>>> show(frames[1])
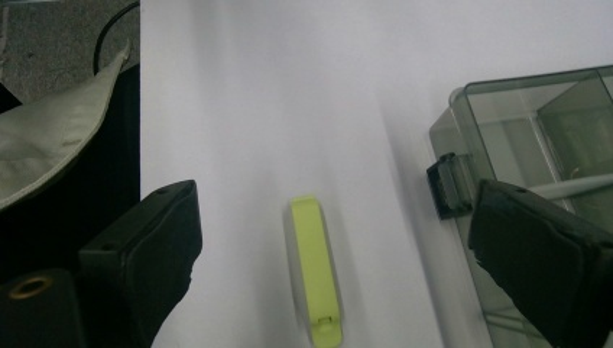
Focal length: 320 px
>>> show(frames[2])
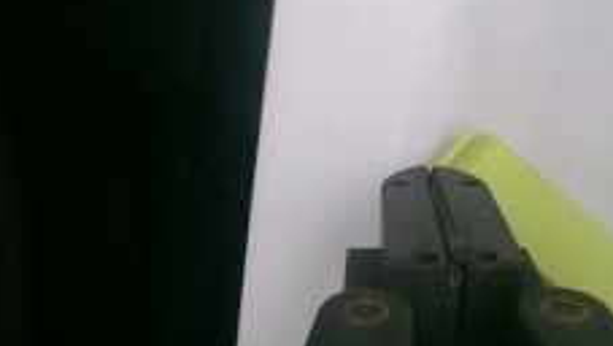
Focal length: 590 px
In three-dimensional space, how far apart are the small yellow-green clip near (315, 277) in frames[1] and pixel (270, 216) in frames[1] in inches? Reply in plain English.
About 1.5 inches, straight-line.
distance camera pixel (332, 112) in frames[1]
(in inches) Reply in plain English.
It's roughly 6.9 inches from the lens.
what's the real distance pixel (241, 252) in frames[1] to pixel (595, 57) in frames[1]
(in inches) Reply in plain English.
Approximately 9.4 inches.
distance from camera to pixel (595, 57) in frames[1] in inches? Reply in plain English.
It's 7.5 inches away.
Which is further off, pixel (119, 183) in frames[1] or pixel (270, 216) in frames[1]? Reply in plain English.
Pixel (119, 183) in frames[1] is further away.
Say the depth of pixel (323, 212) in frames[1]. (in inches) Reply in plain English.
The depth is 6.2 inches.
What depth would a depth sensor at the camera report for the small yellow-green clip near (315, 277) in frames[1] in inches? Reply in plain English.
I'd say 5.5 inches.
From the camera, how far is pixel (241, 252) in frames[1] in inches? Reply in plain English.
About 5.9 inches from the camera.
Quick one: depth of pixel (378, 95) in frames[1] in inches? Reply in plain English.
It's roughly 7.0 inches from the lens.
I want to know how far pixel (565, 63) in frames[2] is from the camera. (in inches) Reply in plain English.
Maybe 4.3 inches.
